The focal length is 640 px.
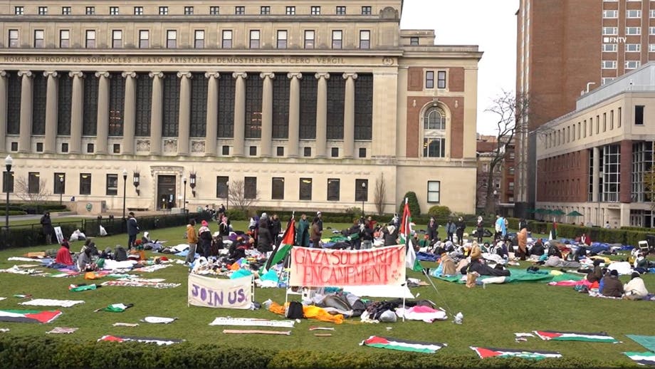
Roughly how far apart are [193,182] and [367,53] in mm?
24834

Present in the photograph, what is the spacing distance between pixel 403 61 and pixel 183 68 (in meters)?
25.7

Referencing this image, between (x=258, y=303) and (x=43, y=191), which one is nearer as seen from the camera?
(x=258, y=303)

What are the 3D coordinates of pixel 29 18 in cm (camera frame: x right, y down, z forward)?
(-3578, -1996, 7694)

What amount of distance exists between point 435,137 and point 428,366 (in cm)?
6553

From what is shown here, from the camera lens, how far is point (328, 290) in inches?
768

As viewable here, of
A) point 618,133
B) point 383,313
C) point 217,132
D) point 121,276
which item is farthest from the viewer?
point 217,132

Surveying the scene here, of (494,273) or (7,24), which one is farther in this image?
(7,24)

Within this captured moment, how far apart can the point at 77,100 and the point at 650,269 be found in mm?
65477

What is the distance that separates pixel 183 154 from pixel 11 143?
69.8 feet

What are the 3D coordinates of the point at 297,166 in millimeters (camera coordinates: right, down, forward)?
(-3424, -2104, 74250)

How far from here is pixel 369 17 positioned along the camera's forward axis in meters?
74.2

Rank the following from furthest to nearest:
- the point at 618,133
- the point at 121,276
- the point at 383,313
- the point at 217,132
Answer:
1. the point at 217,132
2. the point at 618,133
3. the point at 121,276
4. the point at 383,313

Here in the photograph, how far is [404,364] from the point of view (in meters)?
10.6

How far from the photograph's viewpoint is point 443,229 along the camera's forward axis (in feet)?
196

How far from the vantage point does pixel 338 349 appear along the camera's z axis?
13.5 m

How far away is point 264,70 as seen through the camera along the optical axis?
74.5 meters

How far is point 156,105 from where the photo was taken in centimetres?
7519

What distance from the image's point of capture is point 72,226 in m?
38.4

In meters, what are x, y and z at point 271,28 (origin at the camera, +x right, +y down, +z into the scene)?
(-6.56, -18.27, 75.25)

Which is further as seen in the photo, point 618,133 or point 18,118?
point 18,118

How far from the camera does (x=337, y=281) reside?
17109mm

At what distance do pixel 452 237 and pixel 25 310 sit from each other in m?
30.0
